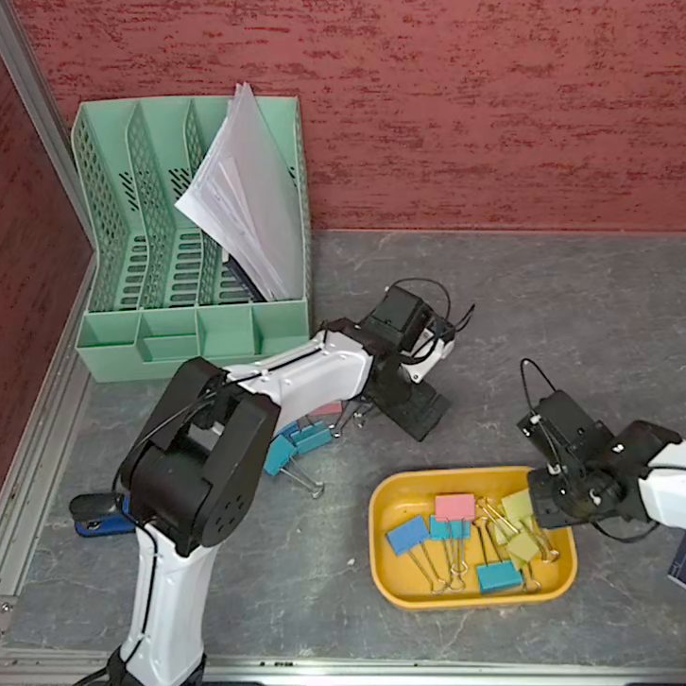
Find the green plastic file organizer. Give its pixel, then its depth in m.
(162, 283), 1.134 m
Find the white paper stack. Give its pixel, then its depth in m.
(245, 192), 0.957 m
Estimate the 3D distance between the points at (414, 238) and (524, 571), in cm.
60.4
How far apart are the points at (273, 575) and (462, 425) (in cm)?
32.7
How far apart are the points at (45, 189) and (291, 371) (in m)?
0.71
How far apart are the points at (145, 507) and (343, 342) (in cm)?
24.6
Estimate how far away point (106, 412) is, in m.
1.01
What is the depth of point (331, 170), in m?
1.16
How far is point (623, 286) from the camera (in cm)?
116.6
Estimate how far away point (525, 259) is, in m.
1.20
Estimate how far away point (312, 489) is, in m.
0.93
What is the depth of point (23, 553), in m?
0.90
